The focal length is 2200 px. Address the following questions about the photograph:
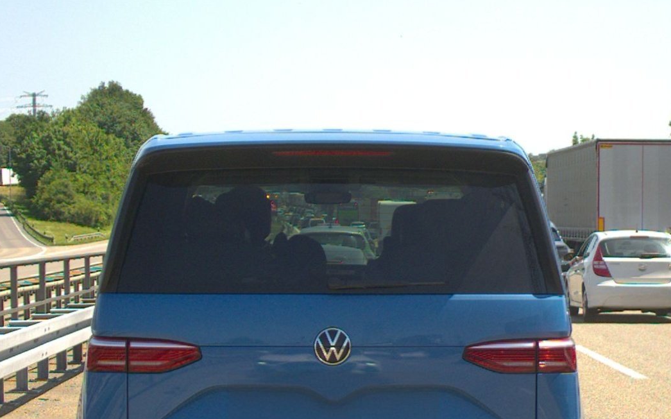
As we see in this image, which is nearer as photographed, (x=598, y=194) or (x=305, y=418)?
(x=305, y=418)

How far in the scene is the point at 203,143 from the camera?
312 inches

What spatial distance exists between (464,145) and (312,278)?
763 mm

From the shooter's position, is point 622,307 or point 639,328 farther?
point 622,307

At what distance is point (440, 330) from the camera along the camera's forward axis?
7.71 meters

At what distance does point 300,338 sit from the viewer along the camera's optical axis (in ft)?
25.3

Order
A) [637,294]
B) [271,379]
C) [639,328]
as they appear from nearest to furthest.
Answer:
1. [271,379]
2. [639,328]
3. [637,294]

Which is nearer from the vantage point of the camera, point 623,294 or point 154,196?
point 154,196

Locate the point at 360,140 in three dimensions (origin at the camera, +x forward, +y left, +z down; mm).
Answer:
(8029, -92, -248)

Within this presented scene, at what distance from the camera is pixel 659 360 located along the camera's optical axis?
81.1ft

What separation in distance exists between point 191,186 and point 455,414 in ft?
4.08

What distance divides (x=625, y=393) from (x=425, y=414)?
1249 centimetres

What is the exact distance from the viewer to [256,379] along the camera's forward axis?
7.65 m

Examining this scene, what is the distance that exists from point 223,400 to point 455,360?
83 cm

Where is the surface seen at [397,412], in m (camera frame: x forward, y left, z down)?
(7.79, -0.22, 0.71)

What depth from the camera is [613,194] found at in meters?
60.8

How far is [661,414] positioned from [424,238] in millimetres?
10260

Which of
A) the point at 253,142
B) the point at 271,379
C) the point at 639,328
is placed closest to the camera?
the point at 271,379

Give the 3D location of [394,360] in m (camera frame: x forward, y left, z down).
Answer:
(7.67, -0.21, 0.53)

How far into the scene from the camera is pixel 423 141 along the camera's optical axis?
27.5ft

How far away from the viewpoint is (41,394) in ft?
60.4

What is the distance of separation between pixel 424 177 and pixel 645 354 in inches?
731

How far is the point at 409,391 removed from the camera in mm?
7703
